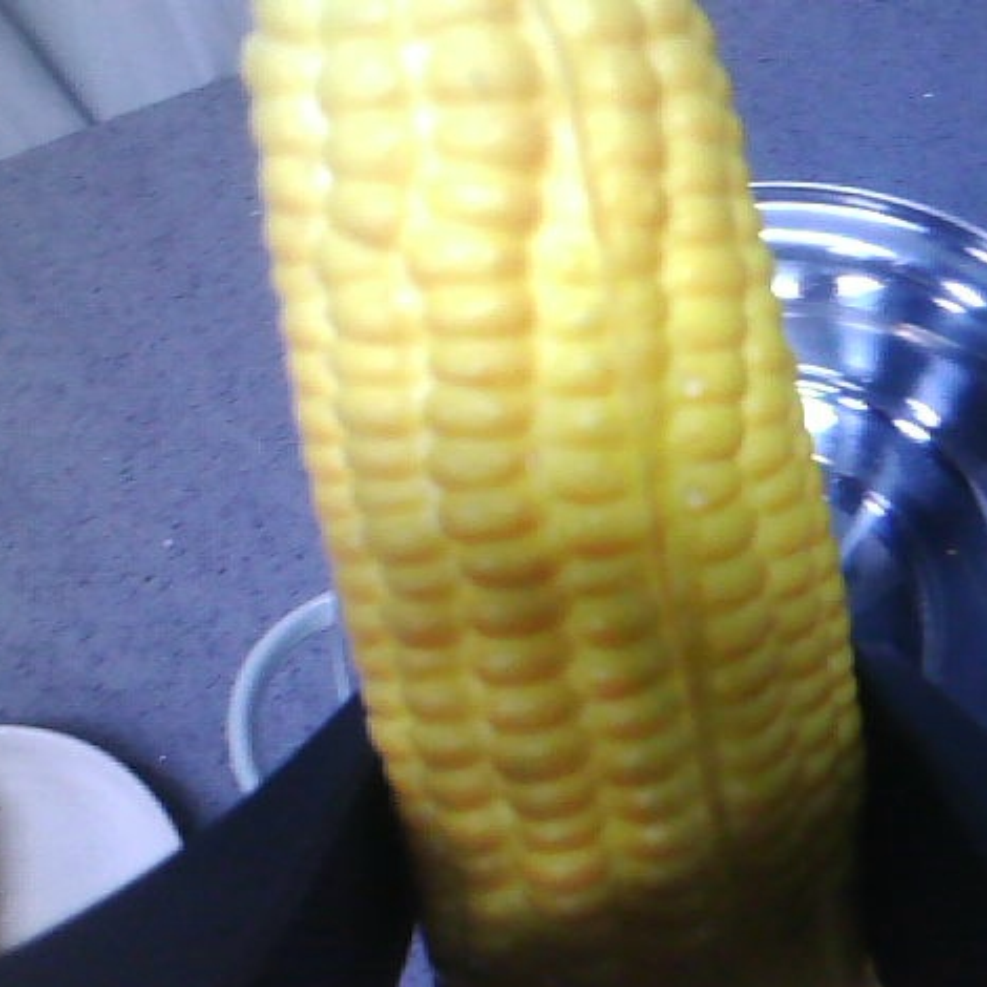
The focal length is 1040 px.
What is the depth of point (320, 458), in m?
0.085
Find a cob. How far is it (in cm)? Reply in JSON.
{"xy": [570, 509], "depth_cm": 8.1}
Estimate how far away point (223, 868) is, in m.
0.075
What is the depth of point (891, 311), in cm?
33.5
